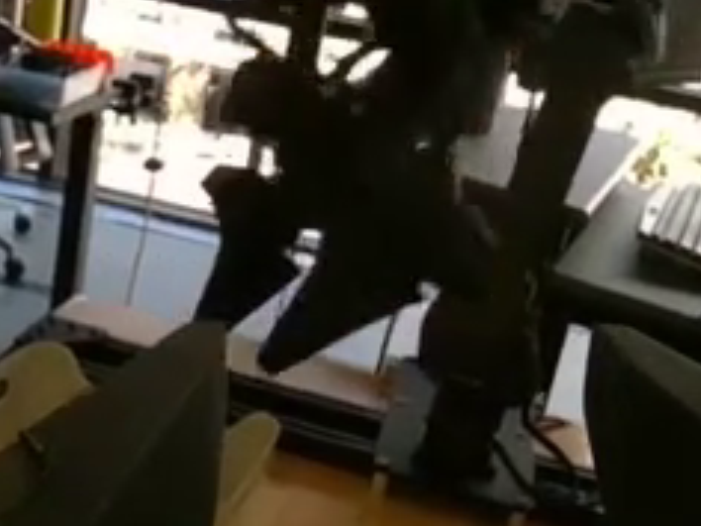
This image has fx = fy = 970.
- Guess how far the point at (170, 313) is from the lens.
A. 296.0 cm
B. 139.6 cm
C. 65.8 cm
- A
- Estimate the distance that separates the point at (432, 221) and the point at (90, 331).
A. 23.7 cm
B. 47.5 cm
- B
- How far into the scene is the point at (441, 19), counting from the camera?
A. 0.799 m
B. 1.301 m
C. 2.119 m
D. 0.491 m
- D
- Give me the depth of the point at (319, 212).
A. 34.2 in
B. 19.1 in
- B
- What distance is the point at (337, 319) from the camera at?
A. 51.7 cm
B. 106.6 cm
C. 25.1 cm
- A
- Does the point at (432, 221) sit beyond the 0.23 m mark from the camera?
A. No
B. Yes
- B
